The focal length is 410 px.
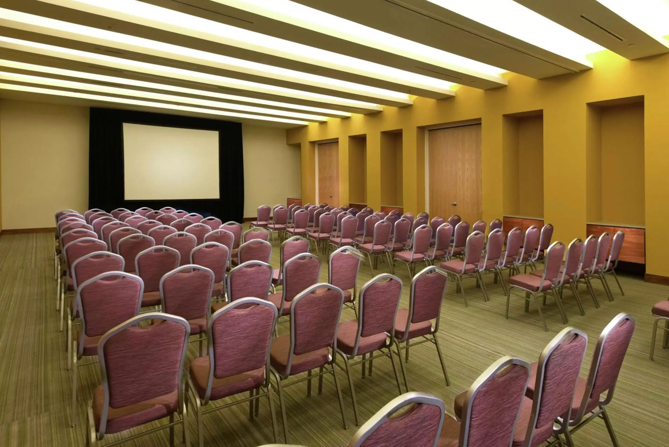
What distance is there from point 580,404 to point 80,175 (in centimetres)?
1476

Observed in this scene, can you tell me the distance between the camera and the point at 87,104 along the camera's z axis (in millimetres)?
12384

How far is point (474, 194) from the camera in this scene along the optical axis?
10.7 meters

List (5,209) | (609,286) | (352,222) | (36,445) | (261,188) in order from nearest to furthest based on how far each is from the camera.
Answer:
(36,445)
(609,286)
(352,222)
(5,209)
(261,188)

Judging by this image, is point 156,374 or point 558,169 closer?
point 156,374

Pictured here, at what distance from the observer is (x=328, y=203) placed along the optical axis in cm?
1568

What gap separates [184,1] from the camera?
4.92 meters

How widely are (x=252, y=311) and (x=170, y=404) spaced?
646 millimetres

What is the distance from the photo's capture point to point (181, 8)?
16.8ft

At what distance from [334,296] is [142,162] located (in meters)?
12.9

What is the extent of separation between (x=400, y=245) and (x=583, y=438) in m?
5.08

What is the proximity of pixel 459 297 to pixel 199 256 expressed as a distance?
144 inches

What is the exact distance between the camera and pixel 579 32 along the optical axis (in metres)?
5.85

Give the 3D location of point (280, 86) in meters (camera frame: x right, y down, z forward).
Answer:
(-1.20, -3.03, 9.15)

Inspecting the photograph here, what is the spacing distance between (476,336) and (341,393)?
1.91 metres

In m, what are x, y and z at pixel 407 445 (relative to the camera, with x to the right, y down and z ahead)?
(0.23, 0.71, 1.33)

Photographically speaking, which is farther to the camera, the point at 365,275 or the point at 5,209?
the point at 5,209

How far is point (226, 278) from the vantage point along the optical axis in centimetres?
386

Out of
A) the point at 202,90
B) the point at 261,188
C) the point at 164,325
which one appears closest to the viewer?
the point at 164,325

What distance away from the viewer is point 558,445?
2203 millimetres

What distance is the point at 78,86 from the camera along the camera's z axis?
10.0m

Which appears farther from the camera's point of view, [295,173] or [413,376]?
[295,173]

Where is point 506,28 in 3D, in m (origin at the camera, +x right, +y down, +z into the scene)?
(2.49, -2.81, 5.99)
